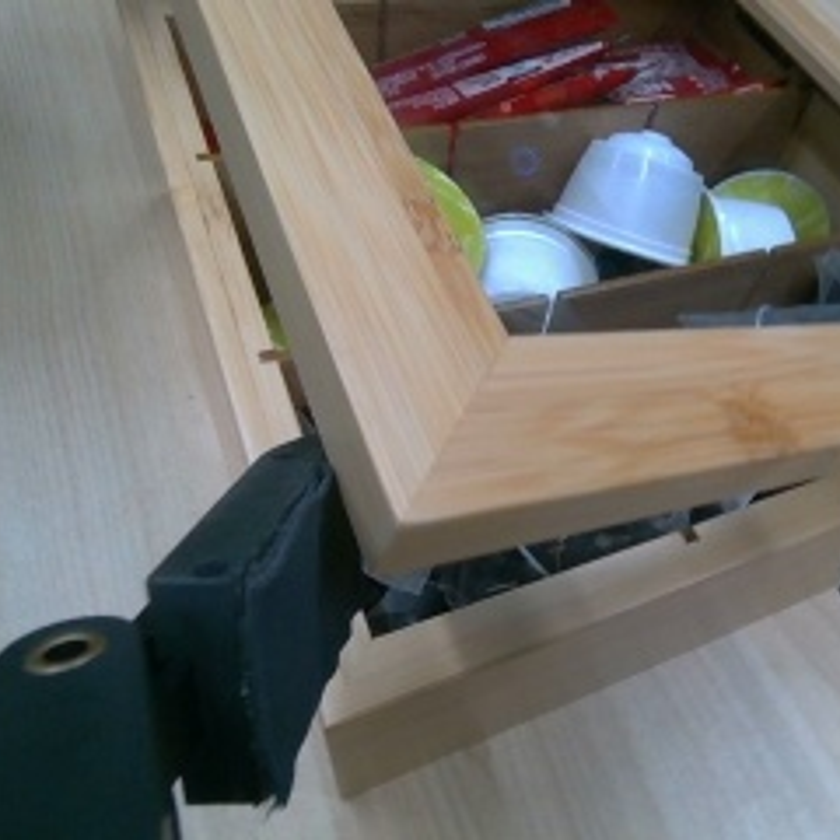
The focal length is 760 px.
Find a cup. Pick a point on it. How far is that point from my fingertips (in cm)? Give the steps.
Where the fingertips would meet: at (597, 464), depth ~ 11.2 cm
Cup: at (635, 187), depth ~ 22.7 cm
Ahead = object depth - fingertip depth = 22.7 - 11.2 = 11.5 cm
Right of the fingertips ~ 2.0 cm
Down from the fingertips ~ -7.6 cm
Distance = sqrt(ahead**2 + right**2 + down**2) = sqrt(11.5**2 + 2.0**2 + (-7.6)**2) = 13.9 cm
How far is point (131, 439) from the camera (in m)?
0.228
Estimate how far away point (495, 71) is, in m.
0.257
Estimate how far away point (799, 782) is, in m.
0.207
